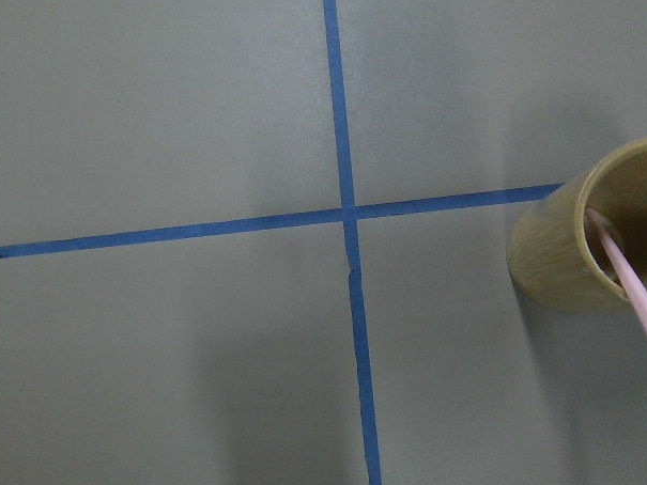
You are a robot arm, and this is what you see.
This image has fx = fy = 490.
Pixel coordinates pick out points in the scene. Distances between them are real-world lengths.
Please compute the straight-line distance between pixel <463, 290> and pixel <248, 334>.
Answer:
0.160 m
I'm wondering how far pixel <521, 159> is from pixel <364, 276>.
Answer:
0.142 m
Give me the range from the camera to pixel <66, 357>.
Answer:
0.383 m
